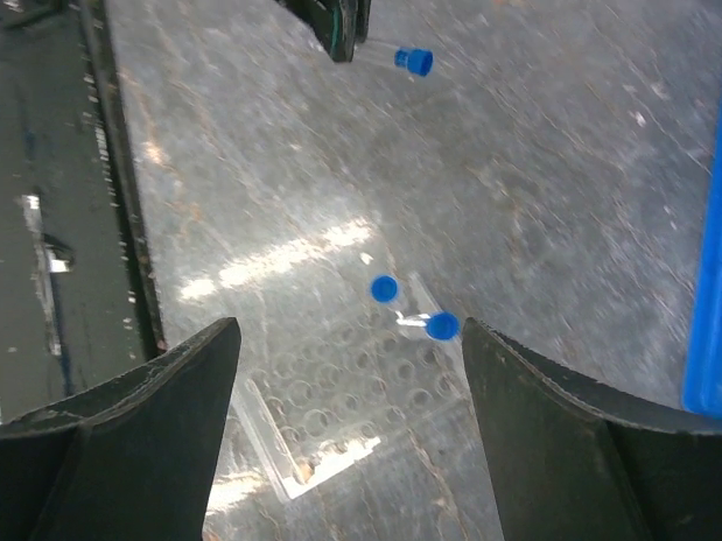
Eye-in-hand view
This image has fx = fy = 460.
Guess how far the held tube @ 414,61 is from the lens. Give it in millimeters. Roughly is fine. roughly 239 mm
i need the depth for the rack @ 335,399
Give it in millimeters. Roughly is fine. roughly 290 mm
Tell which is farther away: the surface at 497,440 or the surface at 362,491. the surface at 362,491
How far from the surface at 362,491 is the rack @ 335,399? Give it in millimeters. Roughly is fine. roughly 57 mm
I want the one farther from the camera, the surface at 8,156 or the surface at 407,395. the surface at 8,156
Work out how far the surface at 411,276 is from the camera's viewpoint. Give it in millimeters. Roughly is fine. roughly 300 mm
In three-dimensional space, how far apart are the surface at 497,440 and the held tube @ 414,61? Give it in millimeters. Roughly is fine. roughly 196 mm
